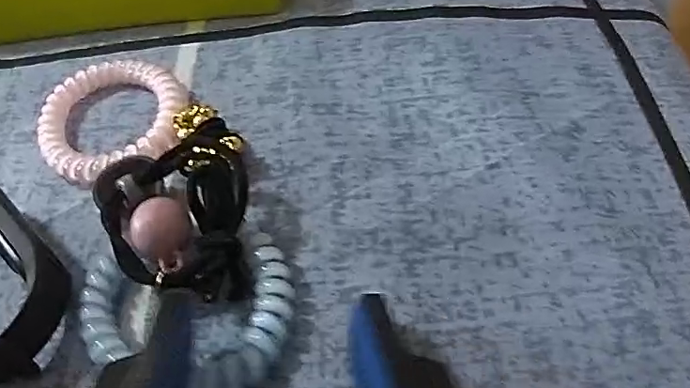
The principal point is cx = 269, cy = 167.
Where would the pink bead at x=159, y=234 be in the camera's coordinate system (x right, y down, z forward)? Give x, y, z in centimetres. [-2.5, 1.5, 13.3]
